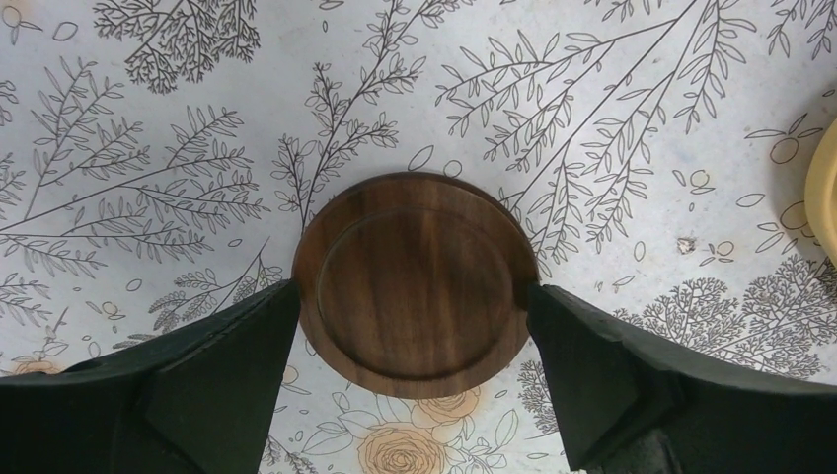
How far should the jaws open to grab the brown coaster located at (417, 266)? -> 8.4 cm
